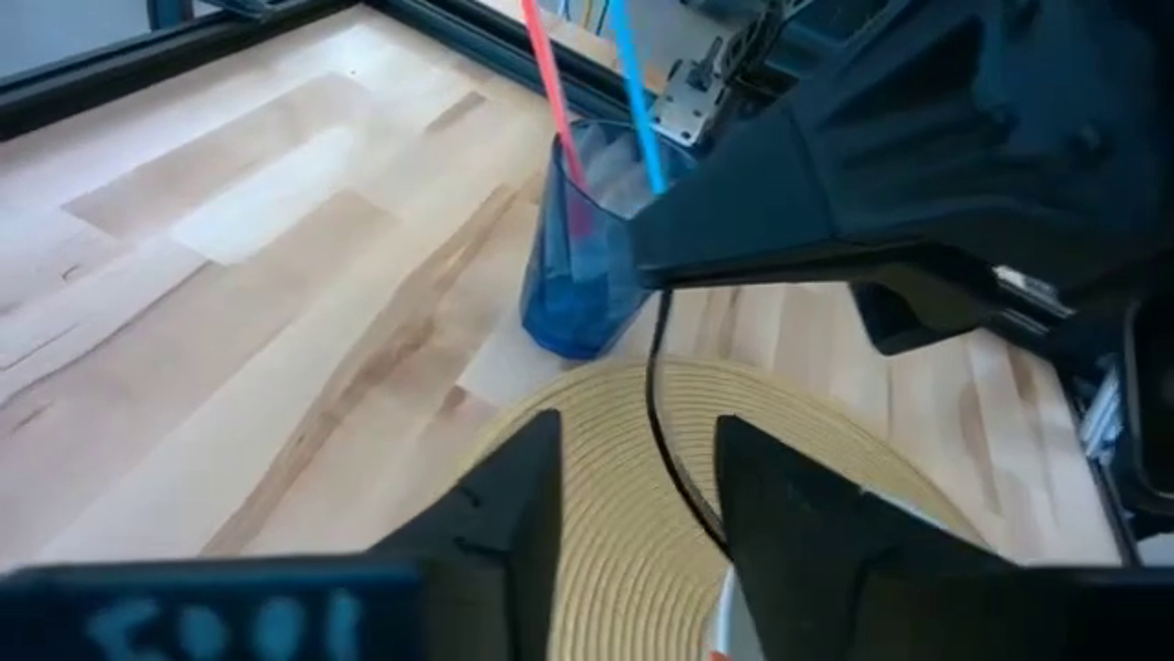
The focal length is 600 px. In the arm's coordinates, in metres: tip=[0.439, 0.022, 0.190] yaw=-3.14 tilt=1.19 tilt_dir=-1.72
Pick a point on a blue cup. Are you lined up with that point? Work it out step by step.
Blue cup: at (584, 296)
Going straight down, the gripper lands: below the picture
Gap right in the picture ≈ 0.025 m
Gap up in the picture ≈ 0.173 m
Picture right, in the arm's axes = (cos(yaw), sin(yaw)) = (cos(-3.14), sin(-3.14)) = (-1.000, -0.002)
Picture up, in the arm's axes = (-sin(yaw), cos(yaw)) = (0.002, -1.000)
Move = gap right × picture right + gap up × picture up = 0.025 × (-1.000, -0.002) + 0.173 × (0.002, -1.000) = (-0.025, -0.173) m
Target = tip + move = (0.439, 0.022) + (-0.025, -0.173) = (0.414, -0.151) m
Length of the move = √((-0.025)² + (-0.173)²) = 0.175 m
Lined up (within 0.02 m)? 0.175 ≥ 0.02, so no
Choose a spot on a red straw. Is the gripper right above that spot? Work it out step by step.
Red straw: at (540, 43)
Going straight down, the gripper lands: below the picture
Gap right in the picture ≈ -0.033 m
Gap up in the picture ≈ 0.205 m
Picture right, in the arm's axes = (cos(yaw), sin(yaw)) = (cos(-3.14), sin(-3.14)) = (-1.000, -0.002)
Picture up, in the arm's axes = (-sin(yaw), cos(yaw)) = (0.002, -1.000)
Move = gap right × picture right + gap up × picture up = -0.033 × (-1.000, -0.002) + 0.205 × (0.002, -1.000) = (0.033, -0.205) m
Target = tip + move = (0.439, 0.022) + (0.033, -0.205) = (0.472, -0.183) m
Length of the move = √(0.033² + (-0.205)²) = 0.208 m
Lined up (within 0.02 m)? 0.208 ≥ 0.02, so no
